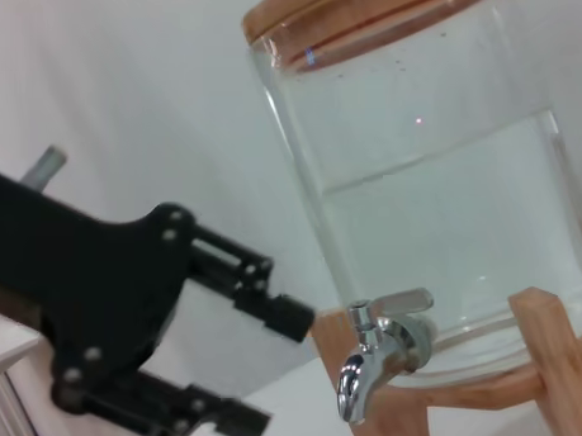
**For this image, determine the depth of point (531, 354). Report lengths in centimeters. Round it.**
about 38 centimeters

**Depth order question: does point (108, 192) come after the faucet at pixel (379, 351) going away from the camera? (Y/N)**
Y

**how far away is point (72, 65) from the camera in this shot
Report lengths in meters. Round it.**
about 1.30 meters

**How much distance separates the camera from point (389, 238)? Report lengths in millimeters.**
about 410 millimeters

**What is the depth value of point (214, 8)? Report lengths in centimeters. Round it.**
about 90 centimeters

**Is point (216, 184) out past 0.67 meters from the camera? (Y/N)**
Y

